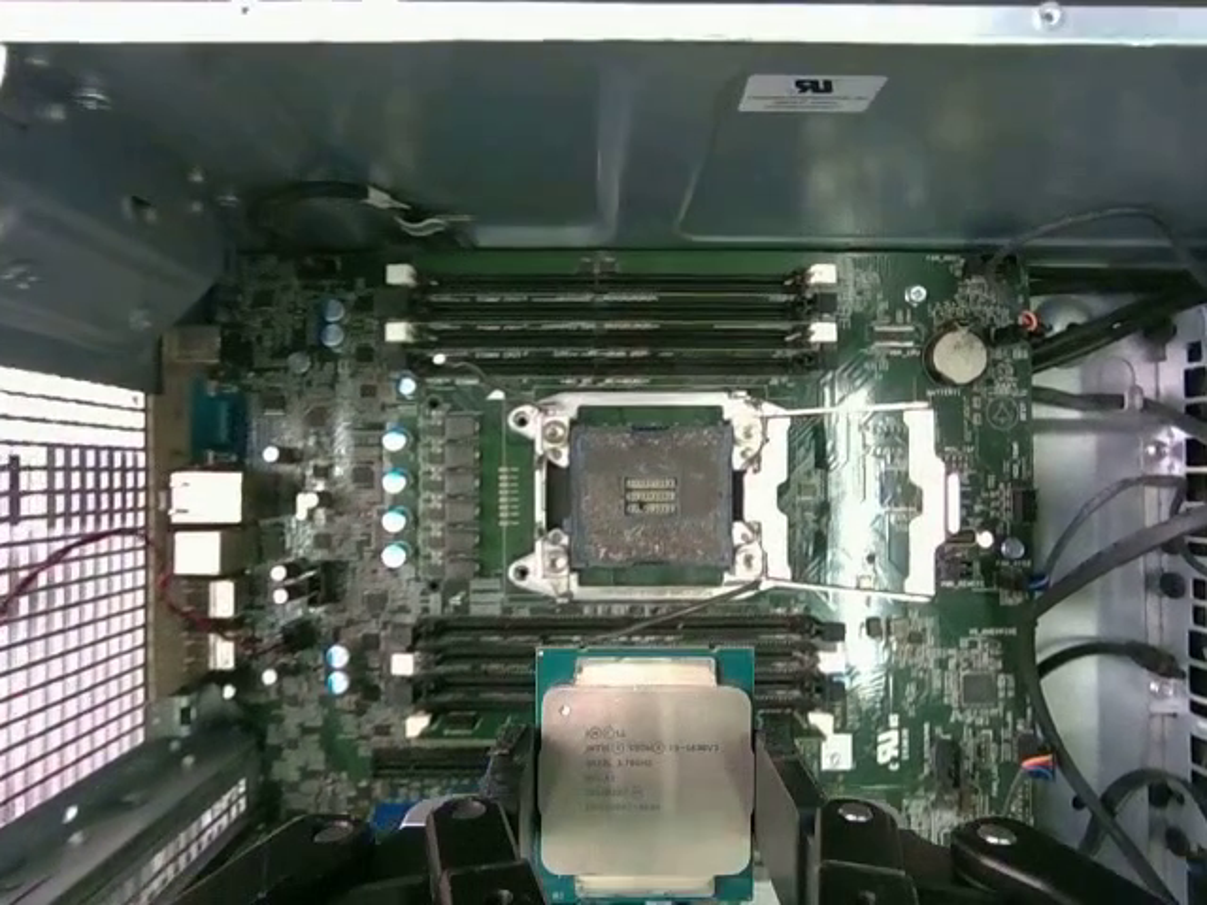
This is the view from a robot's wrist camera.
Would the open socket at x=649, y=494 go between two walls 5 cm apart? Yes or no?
No
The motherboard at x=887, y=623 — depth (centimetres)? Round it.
27 cm
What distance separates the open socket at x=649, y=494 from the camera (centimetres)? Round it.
27 cm
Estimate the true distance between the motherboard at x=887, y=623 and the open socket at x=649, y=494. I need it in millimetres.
100 mm
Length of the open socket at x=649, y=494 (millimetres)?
139 mm
